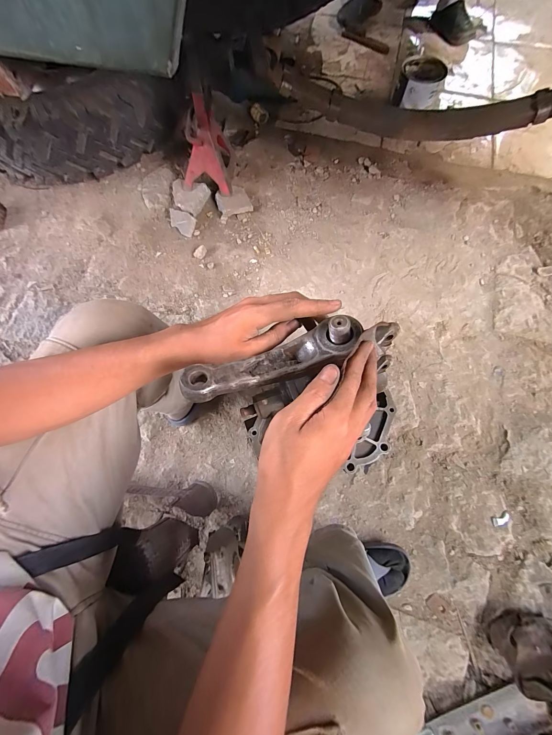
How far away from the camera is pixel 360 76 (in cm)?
120.9

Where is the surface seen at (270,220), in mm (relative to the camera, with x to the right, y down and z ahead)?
(-19, -496, 986)

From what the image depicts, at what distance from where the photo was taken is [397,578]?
0.62 m

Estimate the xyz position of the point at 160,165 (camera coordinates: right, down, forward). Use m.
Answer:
(-0.415, -0.731, 1.054)

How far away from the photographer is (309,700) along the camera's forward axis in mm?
228

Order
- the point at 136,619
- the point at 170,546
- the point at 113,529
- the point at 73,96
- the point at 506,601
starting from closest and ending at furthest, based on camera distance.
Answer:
the point at 136,619
the point at 113,529
the point at 170,546
the point at 506,601
the point at 73,96

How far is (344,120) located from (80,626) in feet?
3.57

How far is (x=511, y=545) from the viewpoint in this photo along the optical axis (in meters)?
0.68

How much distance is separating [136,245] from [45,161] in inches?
13.23

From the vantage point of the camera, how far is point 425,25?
129.9 centimetres

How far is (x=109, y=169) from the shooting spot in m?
1.00

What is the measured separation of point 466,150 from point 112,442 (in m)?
1.42

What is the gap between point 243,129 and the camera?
42.64 inches

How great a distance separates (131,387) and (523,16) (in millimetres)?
2241

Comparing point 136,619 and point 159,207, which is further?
point 159,207

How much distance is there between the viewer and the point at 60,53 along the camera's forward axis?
14.41 inches

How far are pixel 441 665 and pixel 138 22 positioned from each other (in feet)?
3.84

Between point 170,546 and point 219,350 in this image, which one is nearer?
point 219,350

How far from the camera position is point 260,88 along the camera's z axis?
3.390 ft

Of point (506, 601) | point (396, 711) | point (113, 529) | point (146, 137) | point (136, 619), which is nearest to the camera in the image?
point (396, 711)

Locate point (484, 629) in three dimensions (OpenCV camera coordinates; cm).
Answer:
(44.2, 55.7, 62.1)

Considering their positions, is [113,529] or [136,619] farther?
[113,529]

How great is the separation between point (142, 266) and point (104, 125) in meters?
0.41
